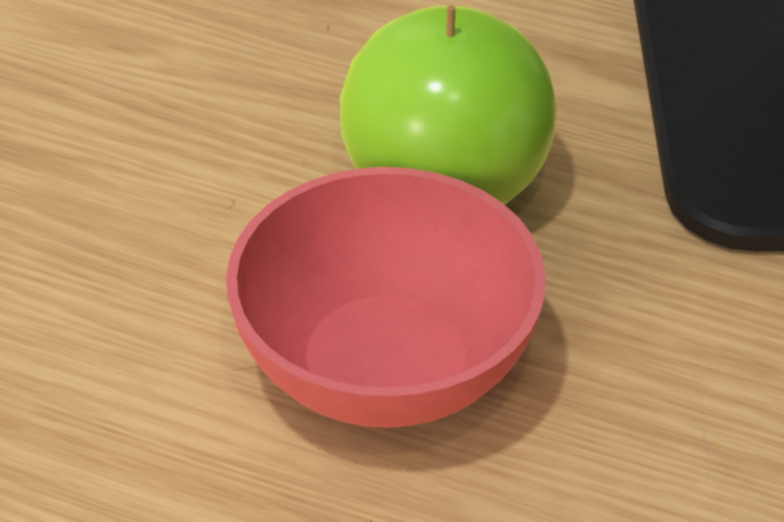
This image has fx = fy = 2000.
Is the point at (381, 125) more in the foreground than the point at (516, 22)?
yes
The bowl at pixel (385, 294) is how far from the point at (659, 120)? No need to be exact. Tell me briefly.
Roughly 5 inches.
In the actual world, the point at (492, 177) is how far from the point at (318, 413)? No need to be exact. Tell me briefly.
Around 3 inches, point to point.
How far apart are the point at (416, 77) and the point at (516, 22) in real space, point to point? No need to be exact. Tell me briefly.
Around 5 inches.
